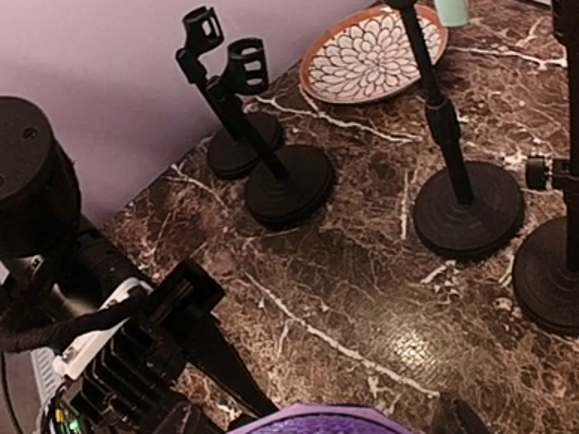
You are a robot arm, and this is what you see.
How far is the surface at (175, 319) from me, looking through this camera?
25 centimeters

How far is the surface at (214, 246) from me, looking through this camera?
60 centimeters

How far is the surface at (455, 318) from me, looking through this camera?
42 centimeters

